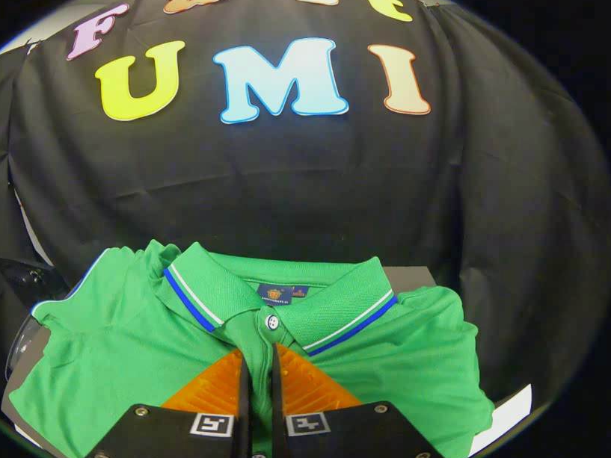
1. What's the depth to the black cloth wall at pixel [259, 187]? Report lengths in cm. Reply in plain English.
Along the camera's viewing axis, the black cloth wall at pixel [259, 187] is 68.7 centimeters out.
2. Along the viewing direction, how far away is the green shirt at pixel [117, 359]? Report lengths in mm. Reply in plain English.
Seen from the camera, the green shirt at pixel [117, 359] lies at a depth of 108 millimeters.
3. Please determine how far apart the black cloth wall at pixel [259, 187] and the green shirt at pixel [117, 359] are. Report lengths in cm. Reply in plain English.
The segment joining the black cloth wall at pixel [259, 187] and the green shirt at pixel [117, 359] has a length of 62.7 centimeters.
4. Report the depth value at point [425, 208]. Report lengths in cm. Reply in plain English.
Point [425, 208] is at a depth of 75.9 centimeters.
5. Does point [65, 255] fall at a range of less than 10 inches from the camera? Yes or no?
no
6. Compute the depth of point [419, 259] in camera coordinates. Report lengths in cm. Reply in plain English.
Measured from the camera, point [419, 259] is 86.2 centimeters away.
